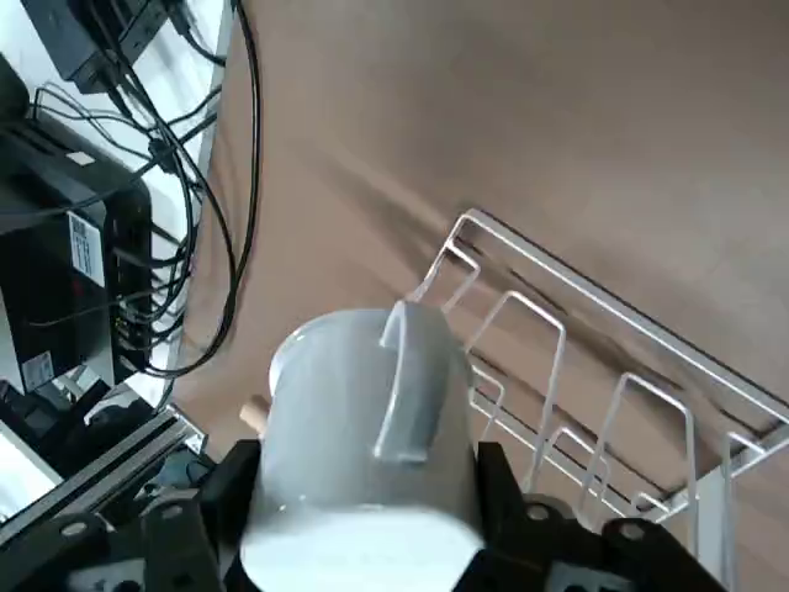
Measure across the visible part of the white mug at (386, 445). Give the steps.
Physical size ≈ 5.6 cm
Endpoints: (264, 447), (471, 445)
Size in the image = √((471 − 264)² + (447 − 445)²) = 207 px
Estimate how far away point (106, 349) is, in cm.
53.0
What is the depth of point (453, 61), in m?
0.274
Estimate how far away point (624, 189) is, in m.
0.260
